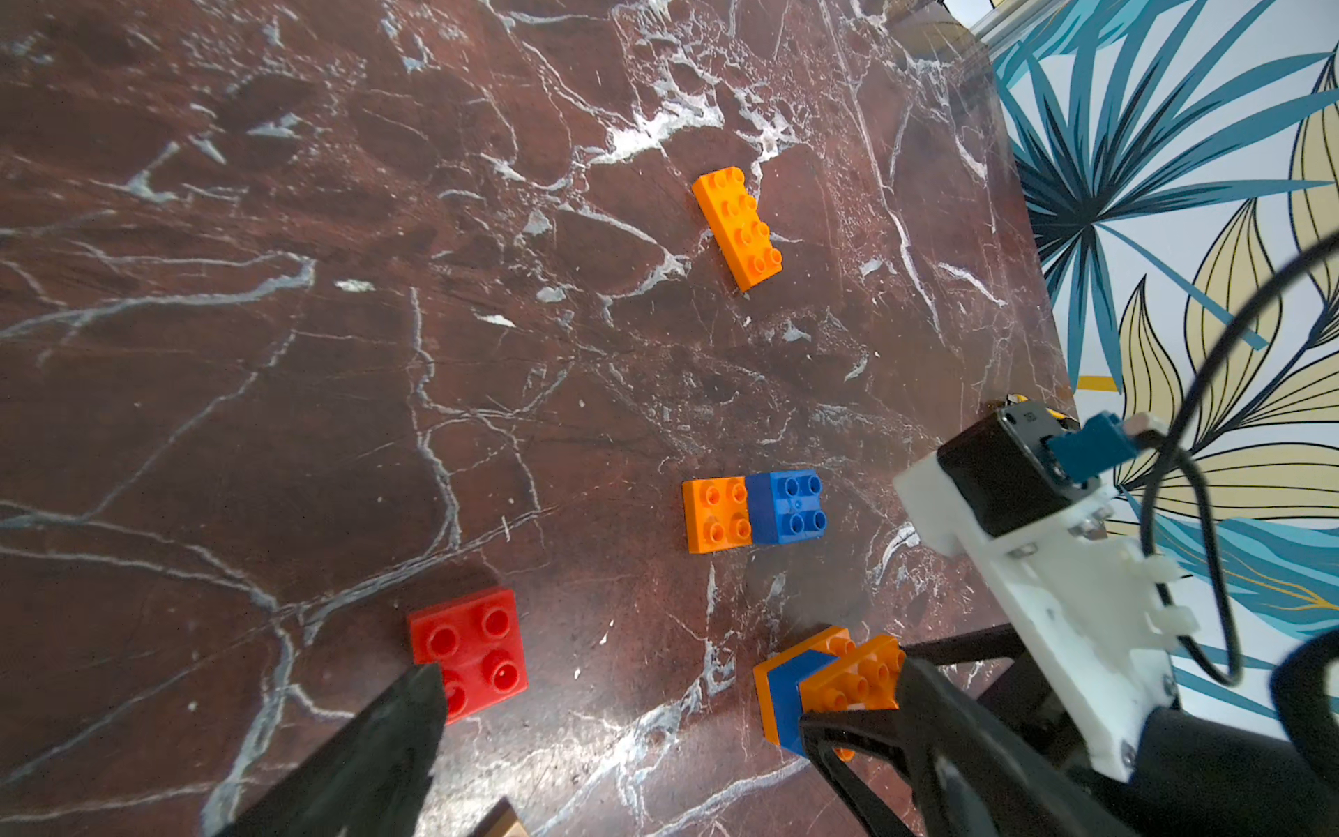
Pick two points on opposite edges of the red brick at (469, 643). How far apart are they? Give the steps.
Actual size ~ 3.3 cm
Endpoints: (456, 600), (488, 706)
Apparent size = sqrt((488 - 456)**2 + (706 - 600)**2) = 111 px
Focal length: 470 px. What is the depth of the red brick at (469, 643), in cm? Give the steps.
Distance = focal length * actual size / apparent size = 470 * 3.3 / 111 = 14.0 cm
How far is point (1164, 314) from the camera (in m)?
0.507
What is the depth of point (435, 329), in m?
0.182
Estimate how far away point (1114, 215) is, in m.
0.538
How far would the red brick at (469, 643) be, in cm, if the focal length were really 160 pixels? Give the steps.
Distance = focal length * actual size / apparent size = 160 * 3.3 / 111 = 4.8 cm
